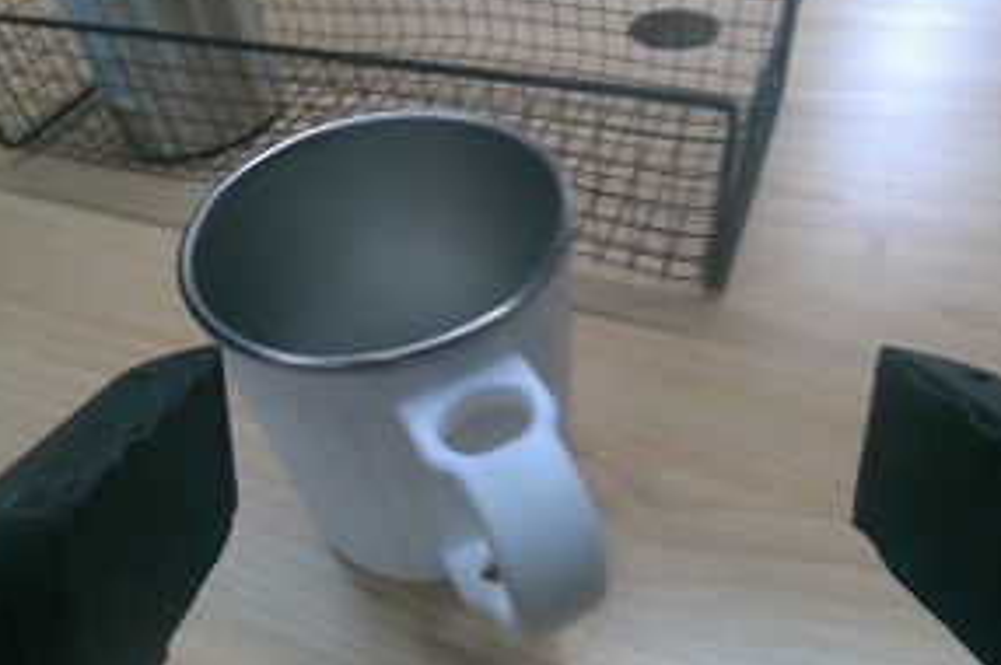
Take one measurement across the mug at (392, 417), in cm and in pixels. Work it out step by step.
Actual size ≈ 12.4 cm
Edges: (362, 117), (409, 580)
Size in the image = sqrt((409 - 362)^2 + (580 - 117)^2) = 465 px
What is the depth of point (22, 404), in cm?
28.1
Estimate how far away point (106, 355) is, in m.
0.293
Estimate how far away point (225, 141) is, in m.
0.379
